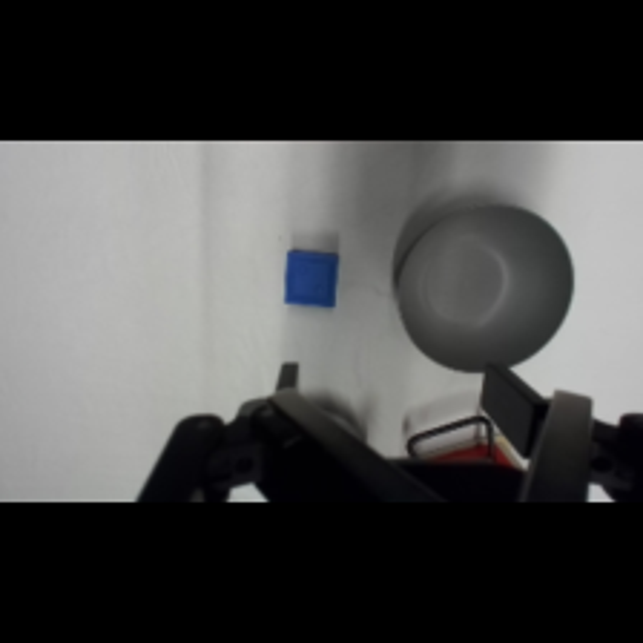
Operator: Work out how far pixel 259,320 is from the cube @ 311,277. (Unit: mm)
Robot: approx. 103 millimeters
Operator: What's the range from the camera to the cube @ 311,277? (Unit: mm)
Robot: approx. 381 millimeters
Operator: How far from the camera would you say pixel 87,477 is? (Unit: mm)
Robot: approx. 508 millimeters
